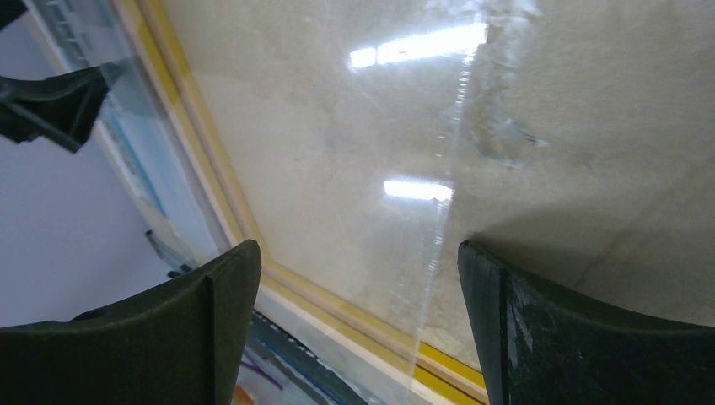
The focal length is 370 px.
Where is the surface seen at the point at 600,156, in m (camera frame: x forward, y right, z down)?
(0.098, 0.064, -0.014)

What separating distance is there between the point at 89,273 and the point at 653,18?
898 mm

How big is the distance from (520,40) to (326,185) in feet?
0.406

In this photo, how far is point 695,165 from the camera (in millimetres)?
85

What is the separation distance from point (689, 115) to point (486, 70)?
0.050 metres

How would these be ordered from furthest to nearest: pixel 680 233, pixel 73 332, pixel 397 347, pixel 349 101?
pixel 397 347, pixel 349 101, pixel 680 233, pixel 73 332

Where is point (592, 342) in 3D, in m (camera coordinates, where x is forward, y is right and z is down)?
(0.063, 0.040, 0.023)

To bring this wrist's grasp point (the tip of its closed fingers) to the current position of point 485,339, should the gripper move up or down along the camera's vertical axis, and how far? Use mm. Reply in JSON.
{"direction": "down", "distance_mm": 27}

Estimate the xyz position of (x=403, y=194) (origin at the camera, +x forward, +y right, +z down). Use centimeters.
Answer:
(16.1, 1.7, -0.6)

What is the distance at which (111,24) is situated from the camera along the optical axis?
0.965ft

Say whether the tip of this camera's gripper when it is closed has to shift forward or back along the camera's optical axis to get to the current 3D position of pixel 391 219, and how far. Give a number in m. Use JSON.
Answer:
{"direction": "forward", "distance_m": 0.026}

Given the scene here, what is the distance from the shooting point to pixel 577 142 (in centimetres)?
10.0

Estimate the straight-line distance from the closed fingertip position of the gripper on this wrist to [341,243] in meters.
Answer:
0.072

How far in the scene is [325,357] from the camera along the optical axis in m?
0.357

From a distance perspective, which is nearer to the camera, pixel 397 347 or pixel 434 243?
pixel 434 243

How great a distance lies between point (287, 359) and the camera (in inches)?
17.75

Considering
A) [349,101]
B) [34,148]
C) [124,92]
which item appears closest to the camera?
[349,101]

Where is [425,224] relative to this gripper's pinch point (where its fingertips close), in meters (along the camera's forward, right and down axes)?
(0.011, 0.028, -0.008)

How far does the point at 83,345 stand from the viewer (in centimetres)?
5.4

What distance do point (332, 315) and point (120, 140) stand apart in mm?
412

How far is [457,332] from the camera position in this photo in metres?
0.186

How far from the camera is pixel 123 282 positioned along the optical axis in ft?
2.511

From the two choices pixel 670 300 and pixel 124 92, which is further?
pixel 124 92

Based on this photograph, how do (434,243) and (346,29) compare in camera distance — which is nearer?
(346,29)

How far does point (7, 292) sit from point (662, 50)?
90.6 cm

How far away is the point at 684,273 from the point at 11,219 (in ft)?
2.836

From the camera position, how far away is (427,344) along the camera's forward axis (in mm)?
212
